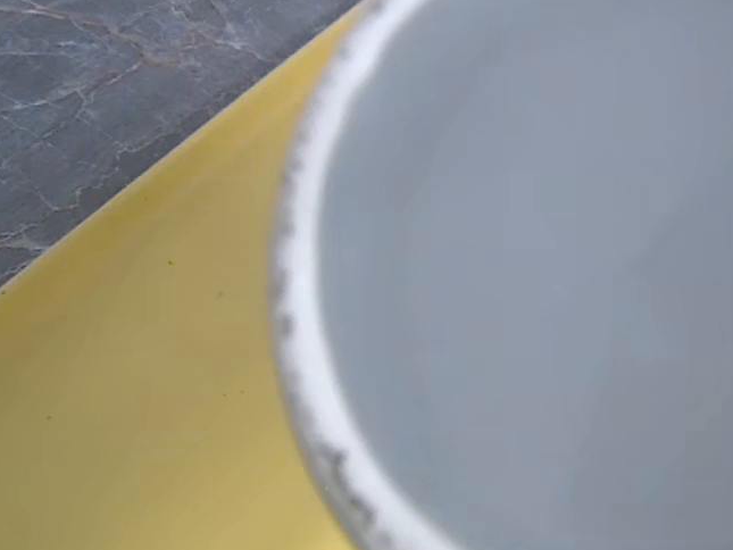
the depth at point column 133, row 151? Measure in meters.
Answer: 0.289 meters.
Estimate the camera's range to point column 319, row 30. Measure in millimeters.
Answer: 336 millimeters.
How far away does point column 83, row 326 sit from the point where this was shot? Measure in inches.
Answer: 9.8 inches.
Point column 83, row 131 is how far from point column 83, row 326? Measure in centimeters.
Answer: 7.4 centimeters.
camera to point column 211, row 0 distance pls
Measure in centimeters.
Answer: 33.3 centimeters.
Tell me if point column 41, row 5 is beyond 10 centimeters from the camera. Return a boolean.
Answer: True
